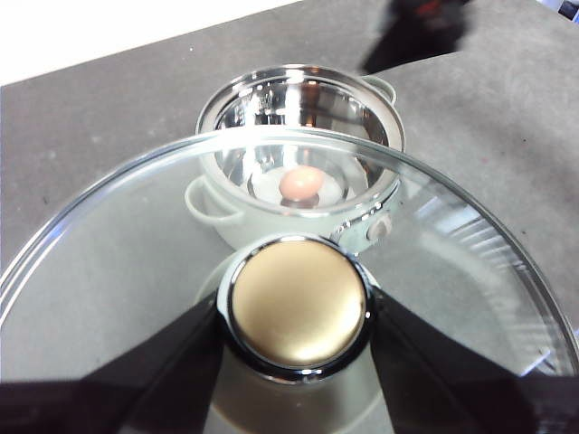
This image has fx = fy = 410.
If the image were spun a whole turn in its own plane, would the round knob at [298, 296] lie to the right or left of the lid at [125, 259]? right
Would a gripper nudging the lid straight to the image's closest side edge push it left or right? left
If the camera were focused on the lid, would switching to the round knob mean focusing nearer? yes
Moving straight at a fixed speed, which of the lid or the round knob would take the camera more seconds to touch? the lid
